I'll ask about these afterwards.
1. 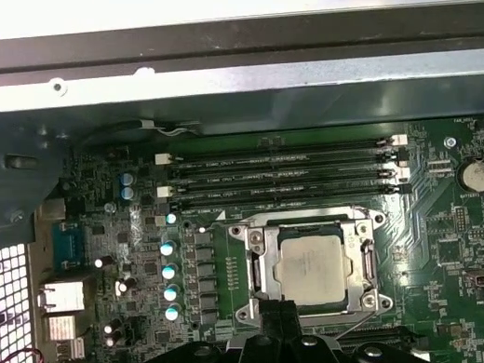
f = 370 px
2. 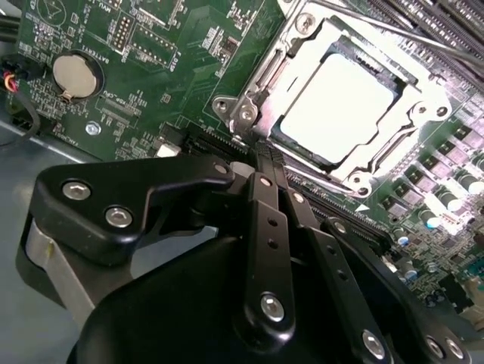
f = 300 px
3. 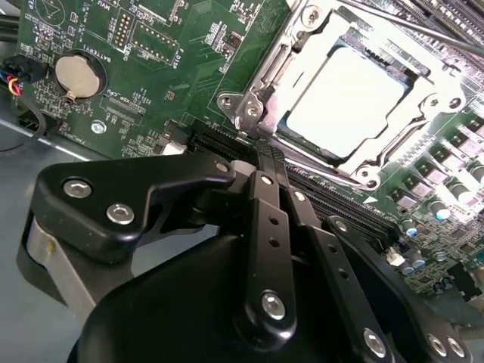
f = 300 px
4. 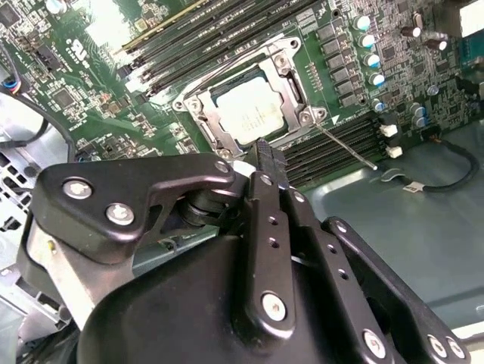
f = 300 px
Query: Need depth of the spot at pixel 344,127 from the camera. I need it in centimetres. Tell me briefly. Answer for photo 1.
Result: It's 23.3 centimetres away.
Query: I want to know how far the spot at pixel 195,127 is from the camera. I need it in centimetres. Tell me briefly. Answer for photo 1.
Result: Maybe 22.5 centimetres.
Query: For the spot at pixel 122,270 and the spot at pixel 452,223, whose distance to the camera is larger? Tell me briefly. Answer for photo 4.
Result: My answer is the spot at pixel 452,223.
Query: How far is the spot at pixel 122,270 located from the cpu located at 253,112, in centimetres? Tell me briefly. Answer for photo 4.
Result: Close to 17.1 centimetres.
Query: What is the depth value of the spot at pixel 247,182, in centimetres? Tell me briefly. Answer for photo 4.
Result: Around 12.1 centimetres.
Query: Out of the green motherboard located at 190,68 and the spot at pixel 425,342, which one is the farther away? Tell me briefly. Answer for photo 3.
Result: The green motherboard located at 190,68 is the farther one.
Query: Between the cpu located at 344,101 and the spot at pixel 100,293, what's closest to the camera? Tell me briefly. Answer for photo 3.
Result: the spot at pixel 100,293
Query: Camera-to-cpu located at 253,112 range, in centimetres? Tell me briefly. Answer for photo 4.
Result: The depth is 22.3 centimetres.
